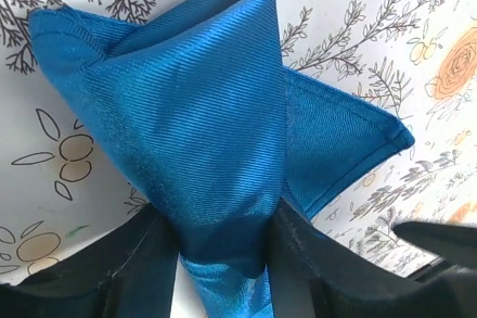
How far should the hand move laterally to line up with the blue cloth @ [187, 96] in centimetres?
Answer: 0.7 to the left
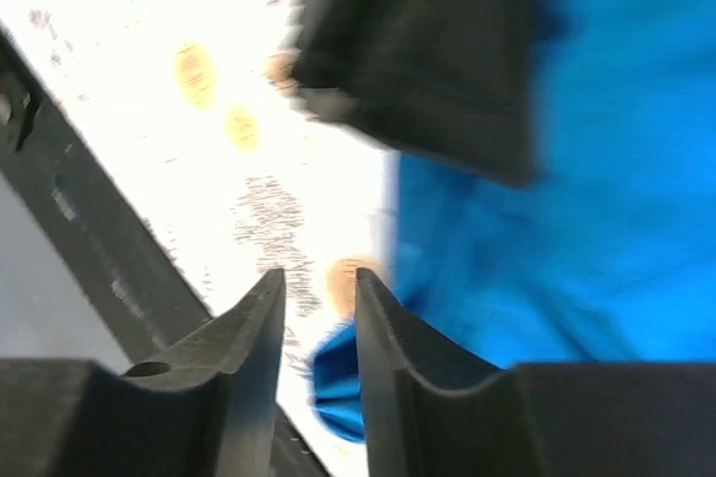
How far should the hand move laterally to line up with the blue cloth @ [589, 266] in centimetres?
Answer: 10.0 to the right
